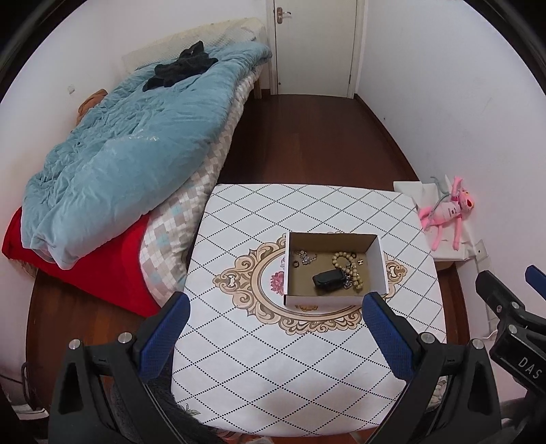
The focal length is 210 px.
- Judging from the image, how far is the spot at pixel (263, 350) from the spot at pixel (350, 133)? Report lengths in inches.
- About 64.9 in.
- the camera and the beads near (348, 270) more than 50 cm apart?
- No.
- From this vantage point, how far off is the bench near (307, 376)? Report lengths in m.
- About 0.297 m.
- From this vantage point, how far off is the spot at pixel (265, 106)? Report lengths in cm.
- About 176.2 cm.
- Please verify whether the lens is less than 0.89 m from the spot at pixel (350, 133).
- No.
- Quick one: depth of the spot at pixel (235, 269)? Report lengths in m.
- About 0.413 m.
